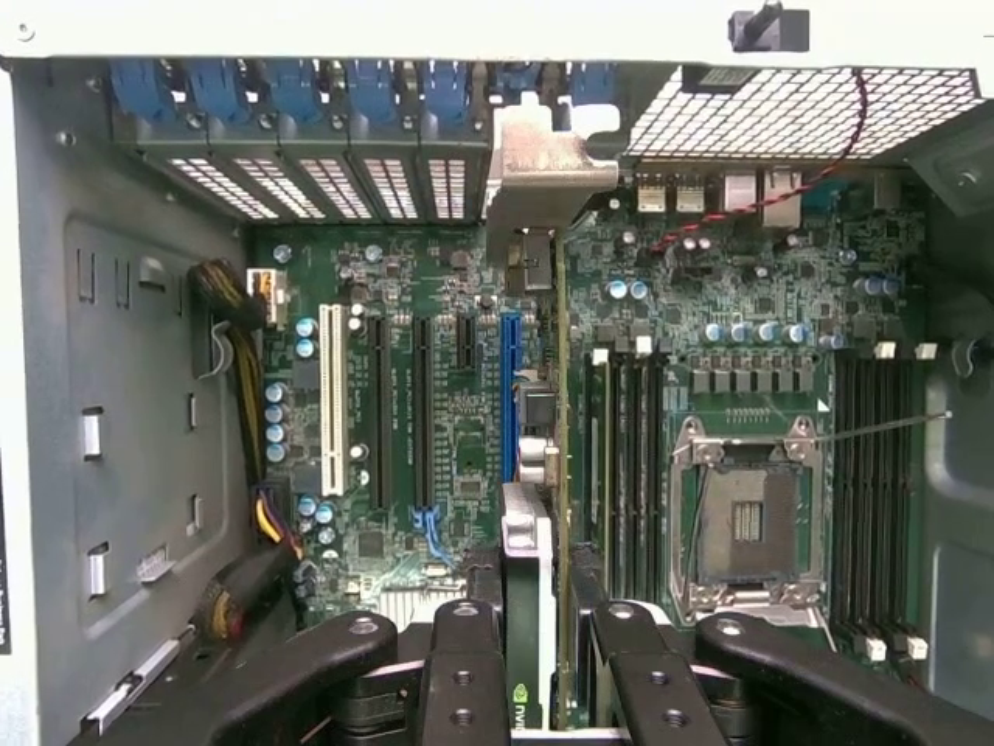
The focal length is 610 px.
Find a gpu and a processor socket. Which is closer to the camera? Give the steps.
Gpu: pixel (528, 546), depth ≈ 13.6 cm
Processor socket: pixel (746, 521), depth ≈ 29.7 cm
Depths: 13.6 < 29.7
Closer to the camera: gpu
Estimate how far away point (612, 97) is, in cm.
16.8
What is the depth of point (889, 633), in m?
0.292
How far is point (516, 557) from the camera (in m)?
0.133
